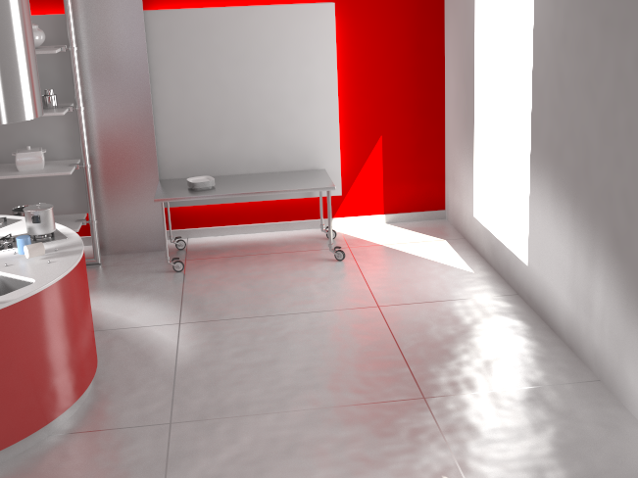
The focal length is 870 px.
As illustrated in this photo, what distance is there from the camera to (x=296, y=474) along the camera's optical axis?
4507 millimetres

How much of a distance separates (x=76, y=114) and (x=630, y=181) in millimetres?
4775

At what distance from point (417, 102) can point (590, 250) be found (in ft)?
11.6

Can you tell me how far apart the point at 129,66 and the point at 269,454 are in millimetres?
4253

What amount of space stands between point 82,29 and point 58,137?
3.29 feet

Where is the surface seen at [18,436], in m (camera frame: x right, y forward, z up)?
(-1.63, 4.76, -1.07)

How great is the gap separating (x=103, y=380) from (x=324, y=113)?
3516 mm

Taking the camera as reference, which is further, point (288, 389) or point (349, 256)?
point (349, 256)

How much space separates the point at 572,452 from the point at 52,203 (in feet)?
17.5

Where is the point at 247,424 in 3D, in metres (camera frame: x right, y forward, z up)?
(-0.41, 5.02, -1.06)

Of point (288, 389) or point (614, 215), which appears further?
point (288, 389)

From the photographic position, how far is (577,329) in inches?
221

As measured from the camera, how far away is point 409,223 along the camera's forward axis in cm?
872

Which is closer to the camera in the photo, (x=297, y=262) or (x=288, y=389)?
(x=288, y=389)

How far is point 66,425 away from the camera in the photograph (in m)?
5.11

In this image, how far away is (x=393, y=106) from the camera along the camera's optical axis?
845 centimetres

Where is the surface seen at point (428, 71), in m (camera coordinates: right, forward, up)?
(1.07, 8.39, 1.63)

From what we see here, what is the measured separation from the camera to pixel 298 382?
5495mm

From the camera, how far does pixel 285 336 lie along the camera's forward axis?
6.19 metres

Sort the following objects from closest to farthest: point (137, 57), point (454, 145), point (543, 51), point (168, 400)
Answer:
1. point (168, 400)
2. point (543, 51)
3. point (137, 57)
4. point (454, 145)

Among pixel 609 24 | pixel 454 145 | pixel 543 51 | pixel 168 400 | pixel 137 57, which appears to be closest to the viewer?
pixel 609 24

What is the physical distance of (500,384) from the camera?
211 inches

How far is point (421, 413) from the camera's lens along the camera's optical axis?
16.6 feet
